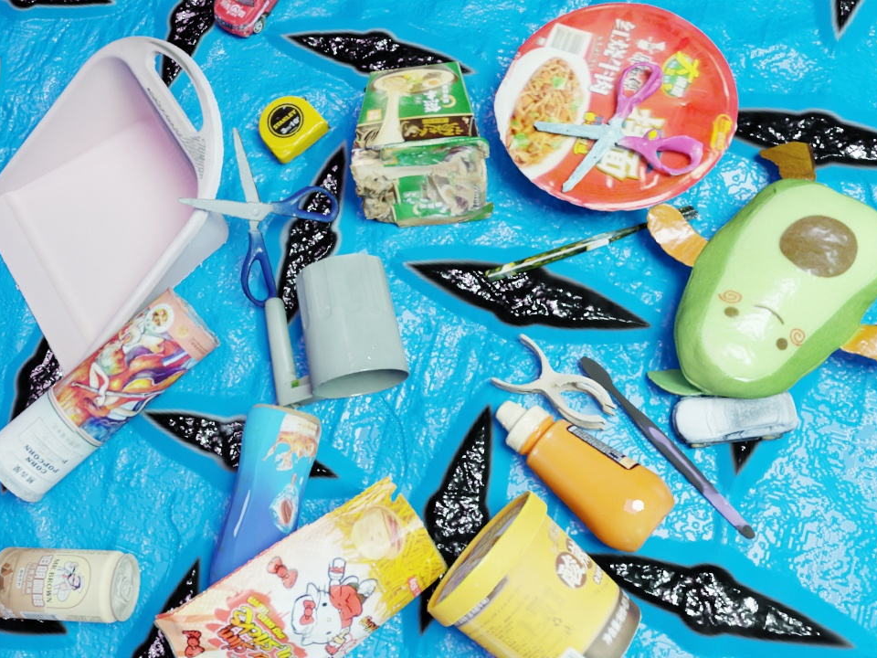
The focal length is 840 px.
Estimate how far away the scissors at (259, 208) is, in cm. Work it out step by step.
Edges: (336, 193), (251, 302)
Actual size across the view ≈ 12.0 cm
Size in the image = √((336 − 251)² + (302 − 193)²) = 138 px
Distance from the camera = focal length × actual size ÷ size in the image = 840 × 12.0 ÷ 138 = 73.0 cm
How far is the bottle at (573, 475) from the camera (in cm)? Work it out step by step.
Edges: (500, 405), (654, 529)
Actual size across the view ≈ 15.6 cm
Size in the image = √((654 − 500)² + (529 − 405)²) = 198 px
Distance from the camera = focal length × actual size ÷ size in the image = 840 × 15.6 ÷ 198 = 66.2 cm
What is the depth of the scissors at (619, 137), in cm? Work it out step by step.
Edges: (536, 130), (656, 64)
Actual size across the view ≈ 11.1 cm
Size in the image = √((656 − 536)² + (130 − 64)²) = 137 px
Distance from the camera = focal length × actual size ÷ size in the image = 840 × 11.1 ÷ 137 = 68.1 cm
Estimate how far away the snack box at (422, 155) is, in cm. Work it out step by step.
Edges: (422, 66), (422, 225)
Actual size across the view ≈ 13.9 cm
Size in the image = 225 − 66 = 159 px
Distance from the camera = focal length × actual size ÷ size in the image = 840 × 13.9 ÷ 159 = 73.4 cm
